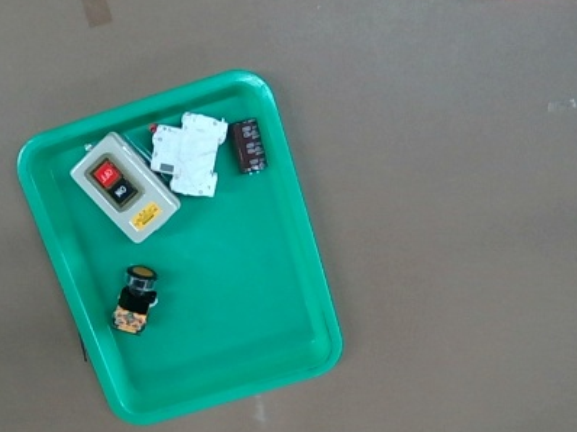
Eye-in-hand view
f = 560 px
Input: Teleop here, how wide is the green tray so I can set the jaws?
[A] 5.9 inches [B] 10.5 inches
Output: [B]
